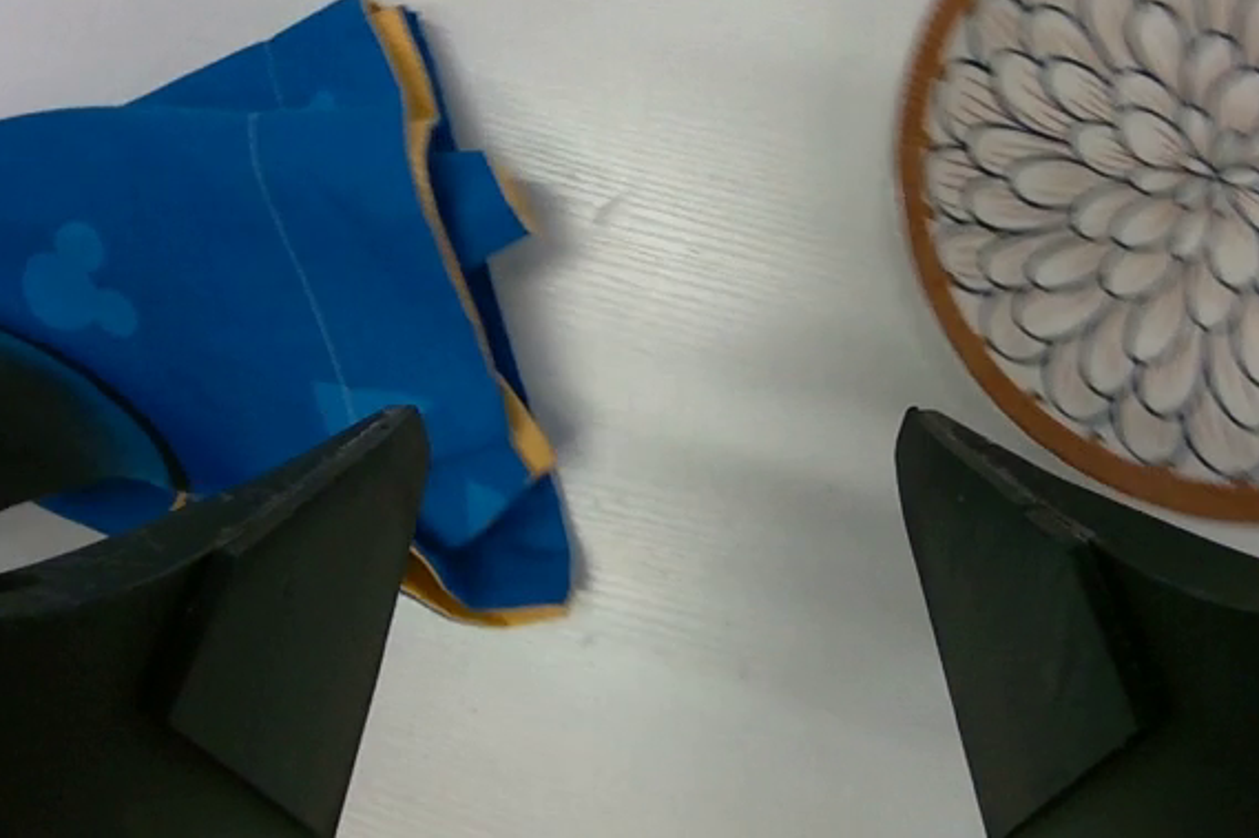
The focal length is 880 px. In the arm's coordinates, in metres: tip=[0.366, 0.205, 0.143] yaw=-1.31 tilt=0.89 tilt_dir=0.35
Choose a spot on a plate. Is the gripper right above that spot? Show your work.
Plate: pixel (1173, 153)
Going straight down, the gripper lands at: (708, 377)
Error right in the image ≈ 0.146 m
Error up in the image ≈ 0.070 m
Image right, in the arm's axes = (cos(yaw), sin(yaw)) = (cos(-1.31), sin(-1.31)) = (0.258, -0.966)
Image up, in the arm's axes = (-sin(yaw), cos(yaw)) = (0.966, 0.258)
Move = error right × image right + error up × image up = 0.146 × (0.258, -0.966) + 0.070 × (0.966, 0.258) = (0.105, -0.123) m
New position = tip + move = (0.366, 0.205) + (0.105, -0.123) = (0.471, 0.082) m
Length of the move = √(0.105² + (-0.123)²) = 0.162 m
Lined up (within 0.02 m)? 0.162 ≥ 0.02, so no
